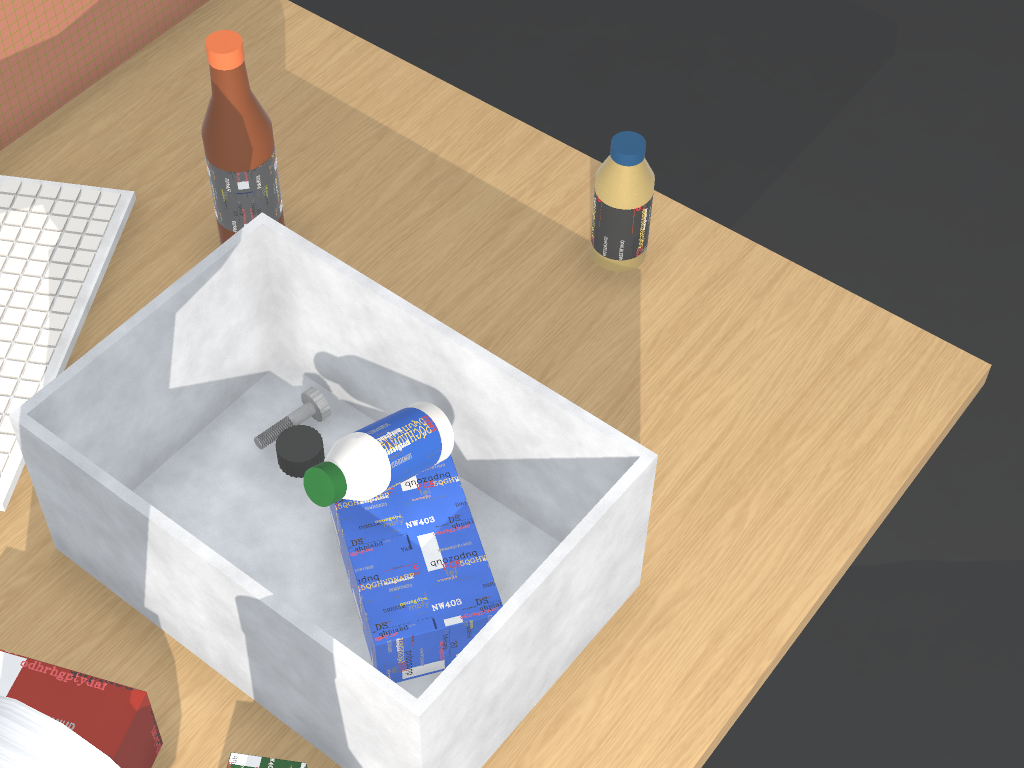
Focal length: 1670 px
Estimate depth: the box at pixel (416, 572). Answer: The camera is 1.22 metres from the box at pixel (416, 572).
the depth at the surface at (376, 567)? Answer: The camera is 1.23 metres from the surface at (376, 567).
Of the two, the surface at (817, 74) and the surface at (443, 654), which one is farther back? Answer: The surface at (817, 74) is more distant.
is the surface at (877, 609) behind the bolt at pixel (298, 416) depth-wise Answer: Yes
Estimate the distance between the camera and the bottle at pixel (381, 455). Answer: 1.20 metres or so.
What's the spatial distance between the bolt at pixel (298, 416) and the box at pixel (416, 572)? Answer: They're about 0.21 metres apart.
